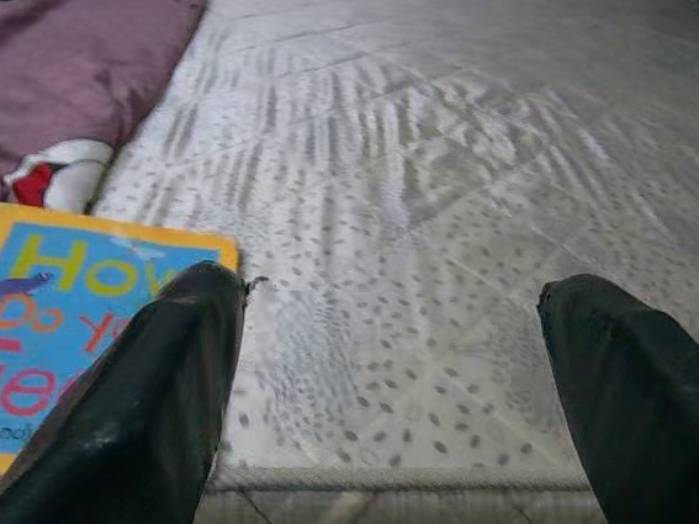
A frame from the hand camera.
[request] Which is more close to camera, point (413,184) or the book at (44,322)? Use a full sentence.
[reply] Of point (413,184) and the book at (44,322), the one in front from the camera's view is the book at (44,322).
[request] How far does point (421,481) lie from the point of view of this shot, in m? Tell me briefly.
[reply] The depth of point (421,481) is 0.274 metres.
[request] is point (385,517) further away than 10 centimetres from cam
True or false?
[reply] true
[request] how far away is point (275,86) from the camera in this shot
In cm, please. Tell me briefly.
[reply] The z-distance from the camera to point (275,86) is 59.5 centimetres.
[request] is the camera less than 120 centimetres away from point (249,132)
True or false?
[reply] true
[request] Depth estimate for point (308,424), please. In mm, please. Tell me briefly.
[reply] In camera coordinates, point (308,424) has a depth of 287 millimetres.
